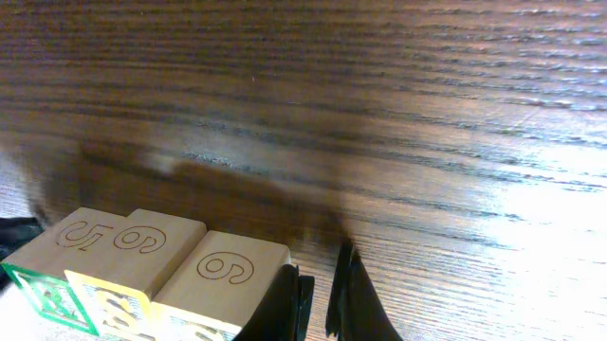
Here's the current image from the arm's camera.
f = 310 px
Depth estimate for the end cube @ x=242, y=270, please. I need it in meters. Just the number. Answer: 0.091
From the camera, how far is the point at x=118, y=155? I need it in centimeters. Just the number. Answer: 10.5
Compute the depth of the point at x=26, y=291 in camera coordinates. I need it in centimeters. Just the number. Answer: 10.5
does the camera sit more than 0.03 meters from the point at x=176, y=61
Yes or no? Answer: yes
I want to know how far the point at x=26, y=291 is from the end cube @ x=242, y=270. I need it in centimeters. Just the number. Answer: 7.9
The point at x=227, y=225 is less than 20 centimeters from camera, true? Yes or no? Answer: yes
